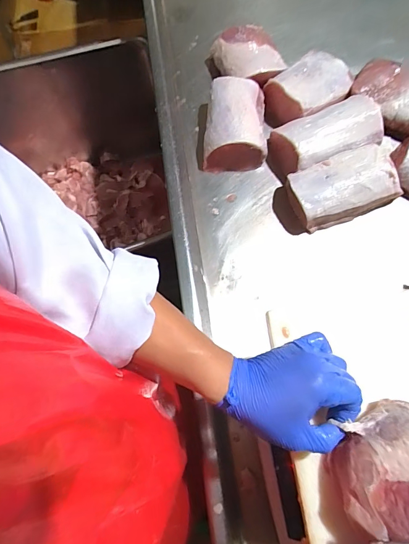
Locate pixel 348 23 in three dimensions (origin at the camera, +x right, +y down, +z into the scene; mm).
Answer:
(330, -571, 809)

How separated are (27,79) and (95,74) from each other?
205 mm

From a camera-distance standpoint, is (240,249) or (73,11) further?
(73,11)

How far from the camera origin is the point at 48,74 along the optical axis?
1.10 meters

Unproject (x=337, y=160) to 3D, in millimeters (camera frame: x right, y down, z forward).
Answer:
(228, -192, 608)

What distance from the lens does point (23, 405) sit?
194 mm

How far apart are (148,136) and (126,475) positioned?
135.6 cm

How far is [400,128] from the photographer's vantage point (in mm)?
662

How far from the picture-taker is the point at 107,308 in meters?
0.31

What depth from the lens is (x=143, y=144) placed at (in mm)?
1452

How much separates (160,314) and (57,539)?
18.1 centimetres

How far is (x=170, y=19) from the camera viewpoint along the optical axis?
85.4 cm

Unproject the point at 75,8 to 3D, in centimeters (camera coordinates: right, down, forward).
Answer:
(-76.7, -156.9, 210.5)

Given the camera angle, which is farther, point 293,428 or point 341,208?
point 341,208

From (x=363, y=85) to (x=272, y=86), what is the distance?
16.8 centimetres

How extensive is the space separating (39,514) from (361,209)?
601 millimetres

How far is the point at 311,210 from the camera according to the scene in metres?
0.59

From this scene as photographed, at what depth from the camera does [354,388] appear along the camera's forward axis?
0.32 m

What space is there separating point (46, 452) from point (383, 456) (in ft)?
0.87

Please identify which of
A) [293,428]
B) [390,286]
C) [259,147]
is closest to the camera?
[293,428]

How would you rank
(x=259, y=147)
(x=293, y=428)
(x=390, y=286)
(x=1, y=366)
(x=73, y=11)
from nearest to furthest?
1. (x=1, y=366)
2. (x=293, y=428)
3. (x=390, y=286)
4. (x=259, y=147)
5. (x=73, y=11)

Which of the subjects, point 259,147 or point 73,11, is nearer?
point 259,147

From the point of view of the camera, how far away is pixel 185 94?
0.75 meters
